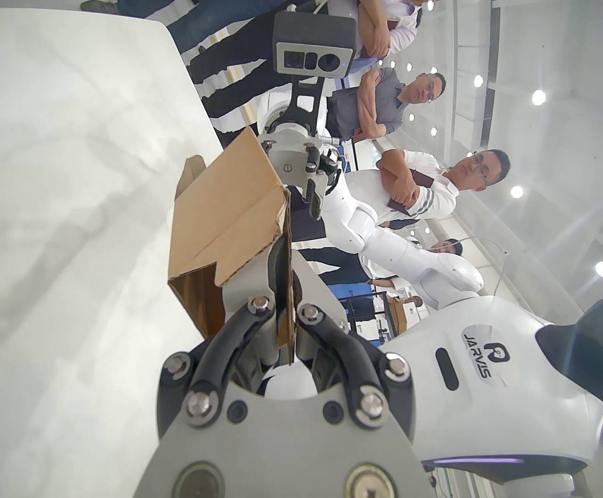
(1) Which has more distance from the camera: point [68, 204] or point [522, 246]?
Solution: point [522, 246]
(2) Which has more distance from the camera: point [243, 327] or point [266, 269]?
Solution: point [266, 269]
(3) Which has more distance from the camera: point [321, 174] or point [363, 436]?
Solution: point [321, 174]
